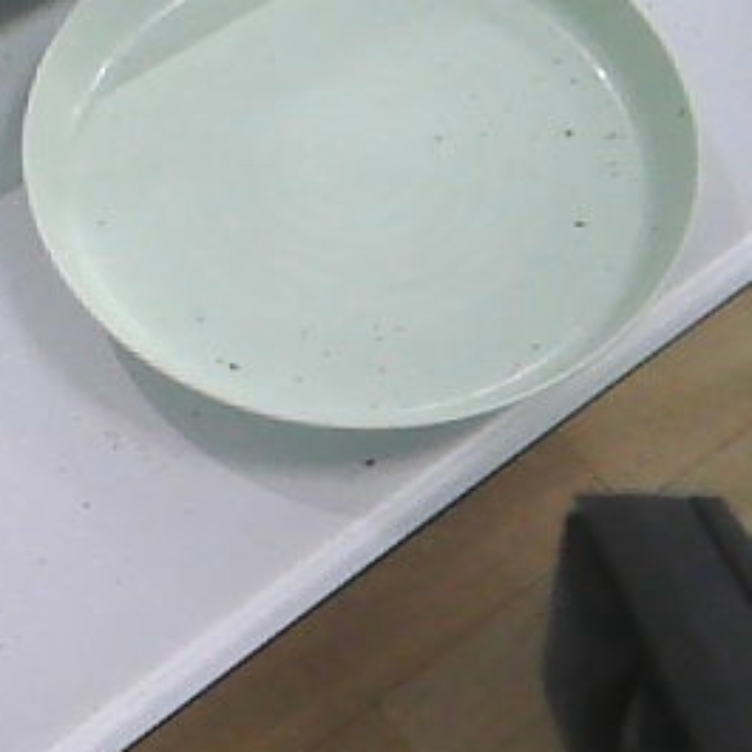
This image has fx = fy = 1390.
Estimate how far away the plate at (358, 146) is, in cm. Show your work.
Actual size ≈ 18.2 cm
Edge pixels: (24, 158), (693, 158)
Size in pixels = 693 - 24 = 669 px
Distance from the camera = focal length × actual size / size in pixels = 1390 × 18.2 / 669 = 37.8 cm
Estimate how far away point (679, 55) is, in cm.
41.9
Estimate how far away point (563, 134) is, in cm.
39.8
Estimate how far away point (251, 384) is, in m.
0.36
